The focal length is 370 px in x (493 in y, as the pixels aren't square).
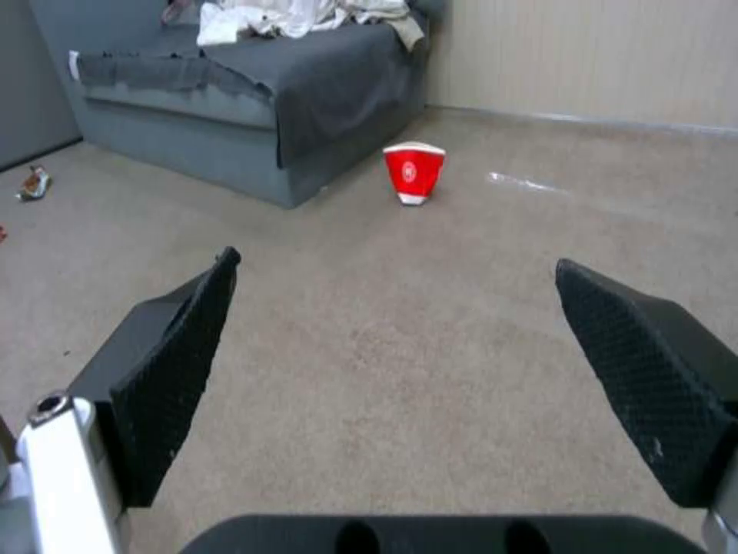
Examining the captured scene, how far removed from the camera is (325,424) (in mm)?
530

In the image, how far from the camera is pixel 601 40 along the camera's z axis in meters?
1.071

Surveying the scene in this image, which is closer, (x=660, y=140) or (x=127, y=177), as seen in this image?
(x=660, y=140)

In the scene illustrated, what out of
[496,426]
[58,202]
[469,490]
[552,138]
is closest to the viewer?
[469,490]

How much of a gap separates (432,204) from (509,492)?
597mm

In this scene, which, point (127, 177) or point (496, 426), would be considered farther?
point (127, 177)

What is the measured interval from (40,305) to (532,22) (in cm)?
143.6

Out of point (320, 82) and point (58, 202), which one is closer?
point (320, 82)

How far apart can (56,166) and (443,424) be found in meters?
1.794

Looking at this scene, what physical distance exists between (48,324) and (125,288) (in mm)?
149

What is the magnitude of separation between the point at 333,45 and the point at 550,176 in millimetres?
612

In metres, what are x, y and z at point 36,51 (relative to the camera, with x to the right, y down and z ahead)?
(-1.370, -0.704, 1.522)

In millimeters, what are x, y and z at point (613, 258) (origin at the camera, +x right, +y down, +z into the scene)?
(463, -31, 705)

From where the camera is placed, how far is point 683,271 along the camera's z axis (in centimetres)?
65.3

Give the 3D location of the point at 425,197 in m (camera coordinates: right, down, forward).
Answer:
(0.139, -0.153, 0.931)

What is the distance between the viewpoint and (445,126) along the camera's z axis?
4.210 feet

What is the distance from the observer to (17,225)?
1.163m

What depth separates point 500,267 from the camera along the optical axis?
0.726 m

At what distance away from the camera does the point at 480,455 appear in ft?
1.541

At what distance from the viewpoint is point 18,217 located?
1201 mm

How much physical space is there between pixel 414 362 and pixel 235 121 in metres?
0.673

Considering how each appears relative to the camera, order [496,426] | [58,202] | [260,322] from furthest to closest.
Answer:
[58,202]
[260,322]
[496,426]

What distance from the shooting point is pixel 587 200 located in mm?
855
